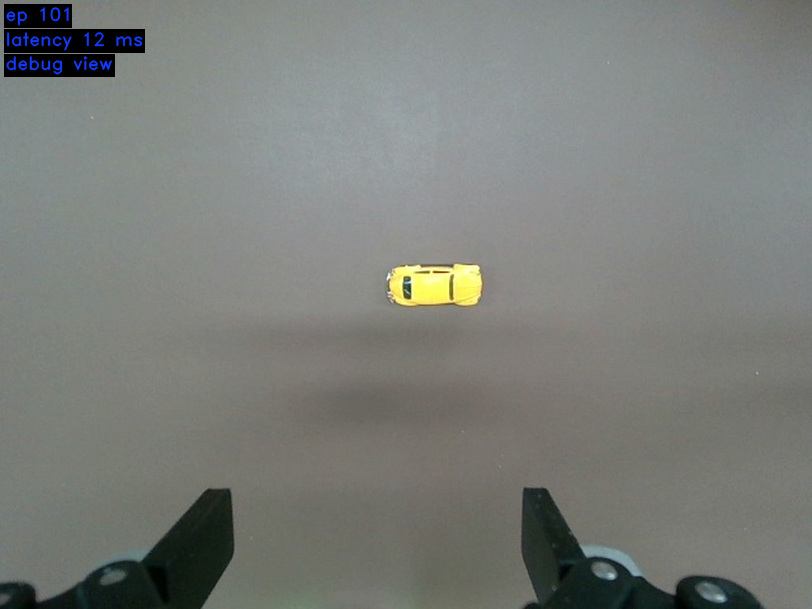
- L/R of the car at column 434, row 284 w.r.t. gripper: Right.
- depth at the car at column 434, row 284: 21.7 in.
